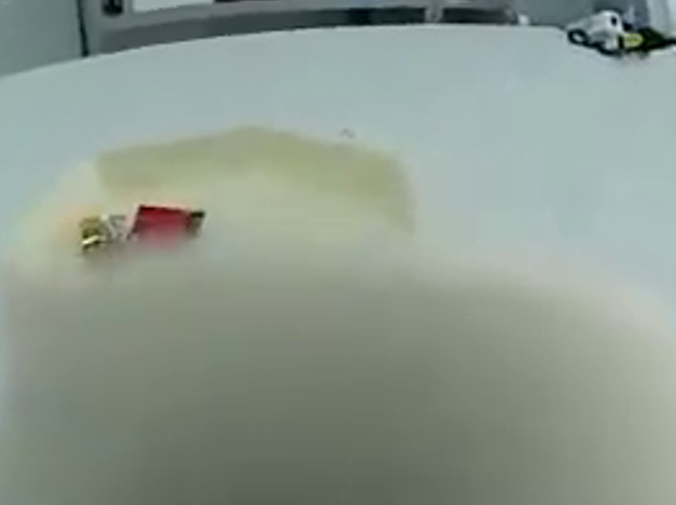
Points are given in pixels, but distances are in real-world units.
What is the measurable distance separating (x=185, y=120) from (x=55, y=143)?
0.400ft

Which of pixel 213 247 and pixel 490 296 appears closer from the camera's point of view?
pixel 490 296

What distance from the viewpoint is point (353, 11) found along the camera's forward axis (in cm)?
264.8

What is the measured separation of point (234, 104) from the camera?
51.6 cm

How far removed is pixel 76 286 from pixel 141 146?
0.11 meters

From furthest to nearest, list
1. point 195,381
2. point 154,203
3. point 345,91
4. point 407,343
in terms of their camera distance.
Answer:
point 345,91, point 154,203, point 407,343, point 195,381

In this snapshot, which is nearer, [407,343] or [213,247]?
[407,343]

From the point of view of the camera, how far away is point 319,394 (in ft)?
0.65

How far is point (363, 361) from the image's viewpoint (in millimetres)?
212

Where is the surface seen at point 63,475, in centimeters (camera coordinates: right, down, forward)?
(-9.4, 7.5, 15.9)

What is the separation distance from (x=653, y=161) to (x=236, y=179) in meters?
0.36

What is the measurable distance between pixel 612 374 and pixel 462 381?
67 mm

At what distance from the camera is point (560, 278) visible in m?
0.27

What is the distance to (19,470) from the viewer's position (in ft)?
0.52

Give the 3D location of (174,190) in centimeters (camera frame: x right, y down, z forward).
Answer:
(-10.0, -3.8, 32.5)

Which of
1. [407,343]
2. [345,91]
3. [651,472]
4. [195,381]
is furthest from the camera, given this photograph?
[345,91]

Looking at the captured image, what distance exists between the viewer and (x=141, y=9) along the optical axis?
5.727ft

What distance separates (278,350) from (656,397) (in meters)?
0.16

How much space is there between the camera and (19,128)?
483mm

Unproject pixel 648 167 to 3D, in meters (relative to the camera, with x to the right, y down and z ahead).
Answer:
(0.267, -0.074, 0.414)

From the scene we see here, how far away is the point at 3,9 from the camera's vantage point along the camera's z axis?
183.9 cm

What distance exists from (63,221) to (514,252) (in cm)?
24.4

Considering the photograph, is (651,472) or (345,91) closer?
(651,472)
